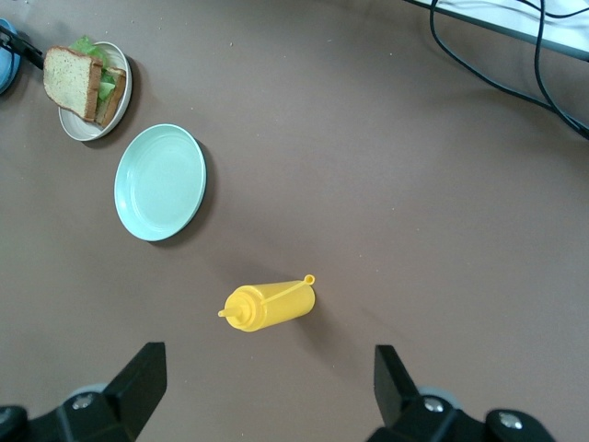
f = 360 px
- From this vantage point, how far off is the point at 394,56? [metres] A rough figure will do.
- 0.47 meters
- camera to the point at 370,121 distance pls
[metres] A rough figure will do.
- 0.48 meters
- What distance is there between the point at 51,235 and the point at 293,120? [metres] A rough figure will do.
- 0.58 meters
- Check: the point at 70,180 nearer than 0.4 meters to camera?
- no
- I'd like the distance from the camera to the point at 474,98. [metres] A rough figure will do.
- 0.43 meters
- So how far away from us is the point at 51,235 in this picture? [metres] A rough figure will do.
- 0.74 meters
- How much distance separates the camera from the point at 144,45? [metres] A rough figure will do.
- 0.68 meters
